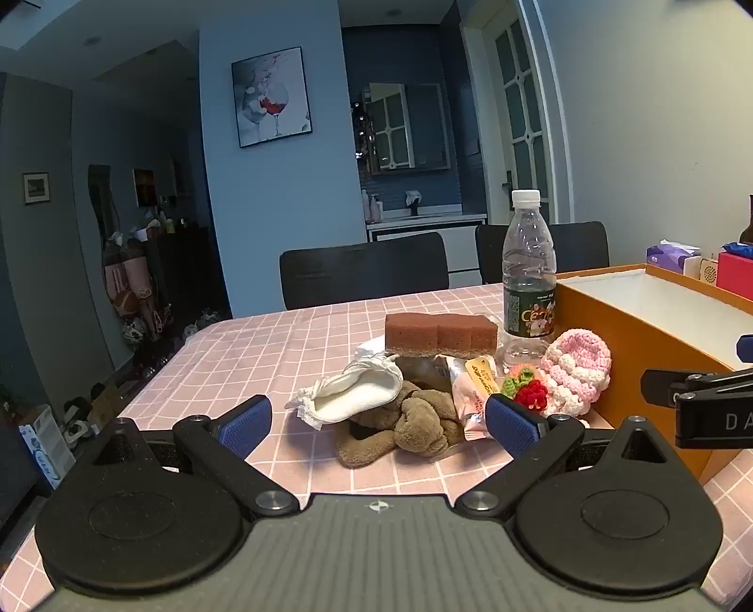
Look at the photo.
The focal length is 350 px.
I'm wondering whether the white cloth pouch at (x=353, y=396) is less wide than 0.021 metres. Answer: no
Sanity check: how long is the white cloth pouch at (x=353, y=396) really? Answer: 0.098 metres
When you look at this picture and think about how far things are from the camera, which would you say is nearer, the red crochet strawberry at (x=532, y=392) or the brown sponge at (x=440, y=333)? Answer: the red crochet strawberry
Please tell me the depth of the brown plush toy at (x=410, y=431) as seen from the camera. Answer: 0.287 metres
